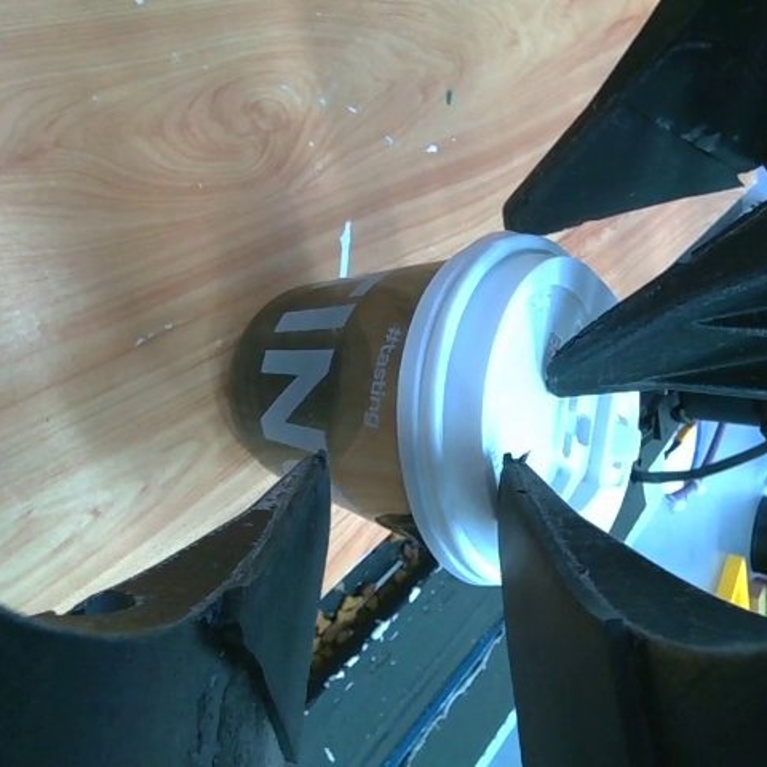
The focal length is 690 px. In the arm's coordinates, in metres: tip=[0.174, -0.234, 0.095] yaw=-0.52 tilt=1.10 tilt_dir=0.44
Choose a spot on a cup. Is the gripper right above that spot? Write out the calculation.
Cup: at (389, 360)
Going straight down, the gripper lands at: (412, 470)
Offset right in the picture ≈ 0.003 m
Offset up in the picture ≈ 0.023 m
Picture right, in the arm's axes = (cos(yaw), sin(yaw)) = (cos(-0.52), sin(-0.52)) = (0.868, -0.497)
Picture up, in the arm's axes = (-sin(yaw), cos(yaw)) = (0.497, 0.868)
Move = offset right × picture right + offset up × picture up = 0.003 × (0.868, -0.497) + 0.023 × (0.497, 0.868) = (0.014, 0.018) m
Goal = tip + move = (0.174, -0.234) + (0.014, 0.018) = (0.188, -0.216) m
Distance to move = √(0.014² + 0.018²) = 0.023 m
Lined up (within 0.02 m)? 0.023 ≥ 0.02, so no
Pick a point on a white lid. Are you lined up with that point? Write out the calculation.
White lid: at (512, 296)
Going straight down, the gripper lands at: (412, 470)
Offset right in the picture ≈ 0.018 m
Offset up in the picture ≈ 0.038 m
Picture right, in the arm's axes = (cos(yaw), sin(yaw)) = (cos(-0.52), sin(-0.52)) = (0.868, -0.497)
Picture up, in the arm's axes = (-sin(yaw), cos(yaw)) = (0.497, 0.868)
Move = offset right × picture right + offset up × picture up = 0.018 × (0.868, -0.497) + 0.038 × (0.497, 0.868) = (0.035, 0.024) m
Goal = tip + move = (0.174, -0.234) + (0.035, 0.024) = (0.209, -0.210) m
Distance to move = √(0.035² + 0.024²) = 0.042 m
Lined up (within 0.02 m)? 0.042 ≥ 0.02, so no
